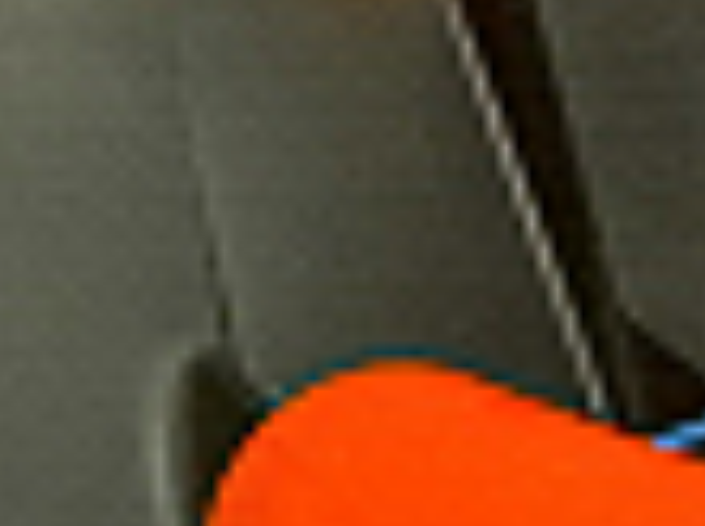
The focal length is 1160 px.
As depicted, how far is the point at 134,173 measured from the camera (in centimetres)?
47.1

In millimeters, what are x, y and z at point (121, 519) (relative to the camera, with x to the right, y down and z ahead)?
(-84, 95, 421)

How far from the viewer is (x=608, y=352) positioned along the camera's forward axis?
1.869 ft

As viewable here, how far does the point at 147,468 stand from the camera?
1.417 feet

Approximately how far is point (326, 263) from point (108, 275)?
121 mm

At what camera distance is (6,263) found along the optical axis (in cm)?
43.5

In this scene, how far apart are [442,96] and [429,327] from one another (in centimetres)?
12.9

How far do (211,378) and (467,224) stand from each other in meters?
0.179

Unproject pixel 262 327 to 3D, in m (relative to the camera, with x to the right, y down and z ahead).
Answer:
(-0.040, 0.028, 0.511)

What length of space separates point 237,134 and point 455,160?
113mm

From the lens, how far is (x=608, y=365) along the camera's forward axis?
1.867 ft

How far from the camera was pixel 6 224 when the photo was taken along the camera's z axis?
1.442 ft

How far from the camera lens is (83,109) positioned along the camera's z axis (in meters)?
0.470

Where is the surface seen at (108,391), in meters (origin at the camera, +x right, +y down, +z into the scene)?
(-0.092, 0.049, 0.435)

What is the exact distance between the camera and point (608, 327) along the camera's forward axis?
57.0 centimetres

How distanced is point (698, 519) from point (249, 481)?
0.207ft

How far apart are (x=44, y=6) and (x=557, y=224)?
265 millimetres

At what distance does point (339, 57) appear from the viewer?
59.6 centimetres
